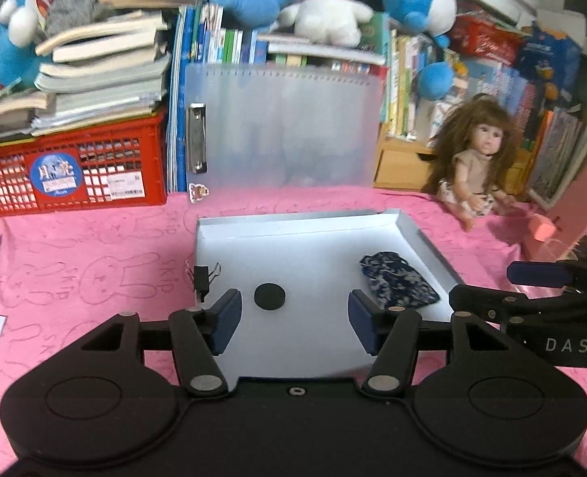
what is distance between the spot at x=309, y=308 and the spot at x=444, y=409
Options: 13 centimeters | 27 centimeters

27 centimeters

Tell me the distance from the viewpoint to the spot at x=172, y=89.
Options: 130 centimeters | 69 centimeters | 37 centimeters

37 centimeters

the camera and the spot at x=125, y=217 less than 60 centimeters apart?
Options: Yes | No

Yes

